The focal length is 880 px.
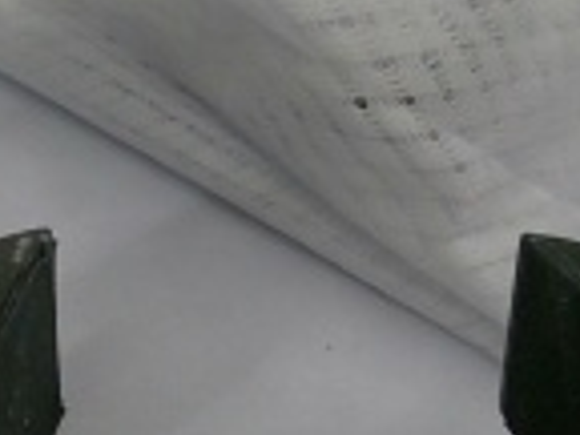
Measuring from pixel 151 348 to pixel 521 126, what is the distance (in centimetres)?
7.0

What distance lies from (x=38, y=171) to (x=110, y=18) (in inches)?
1.08

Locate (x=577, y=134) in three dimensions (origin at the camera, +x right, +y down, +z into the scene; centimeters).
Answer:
(5.0, -1.4, 16.1)

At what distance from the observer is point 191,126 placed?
0.491 ft

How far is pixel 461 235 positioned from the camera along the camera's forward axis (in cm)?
14.6

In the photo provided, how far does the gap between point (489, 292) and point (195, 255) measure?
50 millimetres

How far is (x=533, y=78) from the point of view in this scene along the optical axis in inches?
5.76

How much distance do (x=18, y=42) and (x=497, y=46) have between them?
3.01 inches

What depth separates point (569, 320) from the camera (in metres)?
0.094

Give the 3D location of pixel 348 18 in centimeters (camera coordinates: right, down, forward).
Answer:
(0.8, -2.8, 12.7)

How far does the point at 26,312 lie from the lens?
8.8 cm

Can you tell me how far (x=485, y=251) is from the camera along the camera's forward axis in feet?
0.488

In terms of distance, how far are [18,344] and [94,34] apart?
0.075 m

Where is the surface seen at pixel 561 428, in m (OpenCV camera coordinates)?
(0.028, 0.022, 0.094)

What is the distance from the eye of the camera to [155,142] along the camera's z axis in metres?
0.149

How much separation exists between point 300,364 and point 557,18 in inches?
2.74

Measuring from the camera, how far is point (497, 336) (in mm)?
160

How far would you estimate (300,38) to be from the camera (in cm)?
12.7
